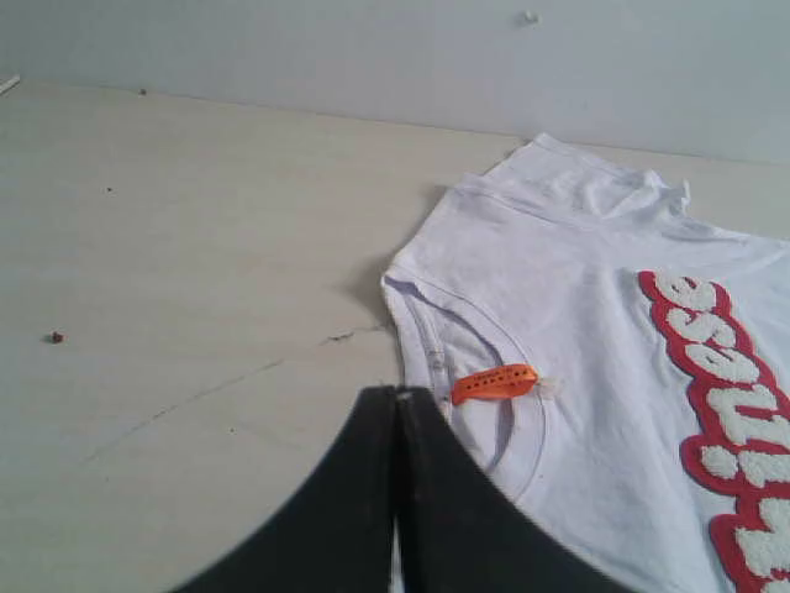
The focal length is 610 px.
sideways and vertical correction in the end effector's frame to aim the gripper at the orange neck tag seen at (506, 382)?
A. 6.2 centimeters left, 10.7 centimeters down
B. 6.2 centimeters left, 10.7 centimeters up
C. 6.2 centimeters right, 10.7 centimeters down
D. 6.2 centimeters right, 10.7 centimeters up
C
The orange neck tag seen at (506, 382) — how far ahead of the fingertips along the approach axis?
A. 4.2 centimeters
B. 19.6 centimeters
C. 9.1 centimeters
B
